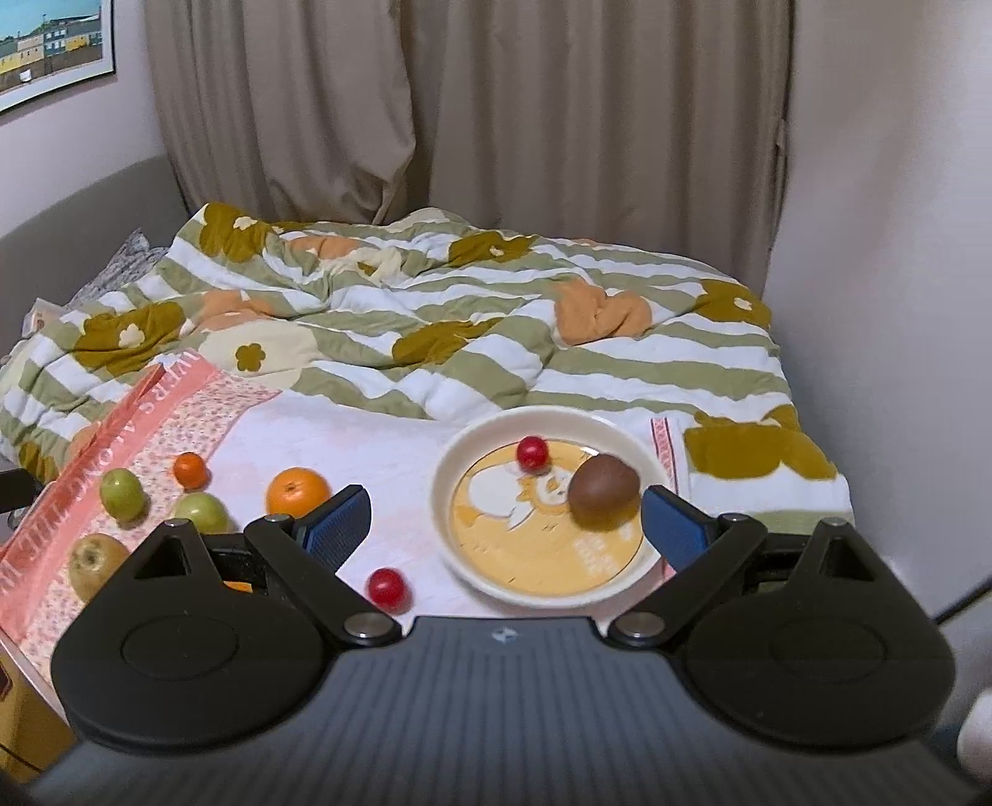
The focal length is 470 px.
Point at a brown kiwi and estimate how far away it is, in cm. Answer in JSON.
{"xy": [603, 490], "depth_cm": 35.0}
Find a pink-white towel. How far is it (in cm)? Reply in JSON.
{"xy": [348, 434], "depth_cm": 45.0}
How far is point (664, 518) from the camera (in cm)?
11.9
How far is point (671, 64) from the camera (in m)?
1.006
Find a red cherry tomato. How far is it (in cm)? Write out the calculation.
Position in the image: (532, 451)
Edge pixels: (533, 436), (533, 475)
Apparent span = 475 - 436 = 39 px
True span ≈ 3.6 cm
Depth = focal length * true span / apparent span = 470 * 3.6 / 39 = 43.4 cm
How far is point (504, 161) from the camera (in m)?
1.341
